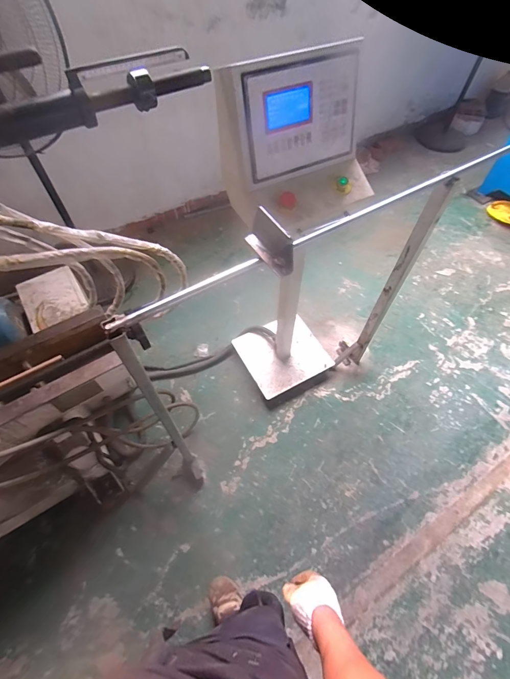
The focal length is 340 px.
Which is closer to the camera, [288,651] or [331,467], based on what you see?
[288,651]

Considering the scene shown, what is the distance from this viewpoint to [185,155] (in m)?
1.868

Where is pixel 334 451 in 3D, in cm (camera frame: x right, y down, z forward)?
(35.4, 49.4, 148.5)

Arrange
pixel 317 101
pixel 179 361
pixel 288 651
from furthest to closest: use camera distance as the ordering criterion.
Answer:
1. pixel 179 361
2. pixel 317 101
3. pixel 288 651

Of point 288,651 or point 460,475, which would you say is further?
point 460,475

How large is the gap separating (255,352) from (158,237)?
1.097 m

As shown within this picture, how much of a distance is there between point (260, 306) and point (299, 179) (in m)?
1.083

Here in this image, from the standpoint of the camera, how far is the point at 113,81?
642 mm

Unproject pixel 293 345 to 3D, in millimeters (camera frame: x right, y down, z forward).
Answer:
(186, 31, 1641)

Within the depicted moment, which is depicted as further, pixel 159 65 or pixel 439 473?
pixel 439 473

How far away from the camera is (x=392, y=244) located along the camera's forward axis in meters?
2.173

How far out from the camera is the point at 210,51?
1705 mm

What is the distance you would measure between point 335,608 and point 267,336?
3.993ft

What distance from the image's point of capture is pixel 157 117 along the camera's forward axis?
5.187ft

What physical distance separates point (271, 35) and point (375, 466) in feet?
7.326

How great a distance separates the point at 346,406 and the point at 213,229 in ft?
4.592

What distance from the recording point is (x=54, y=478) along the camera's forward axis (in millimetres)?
1218

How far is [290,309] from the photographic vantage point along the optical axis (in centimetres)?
137.6

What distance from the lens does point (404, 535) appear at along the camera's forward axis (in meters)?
1.305

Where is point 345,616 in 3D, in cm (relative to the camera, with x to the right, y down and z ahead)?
(31.8, 97.3, 117.6)

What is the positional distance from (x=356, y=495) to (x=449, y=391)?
70.6 centimetres

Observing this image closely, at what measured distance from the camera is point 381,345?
1768 millimetres

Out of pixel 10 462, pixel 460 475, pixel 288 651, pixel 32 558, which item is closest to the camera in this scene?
pixel 288 651
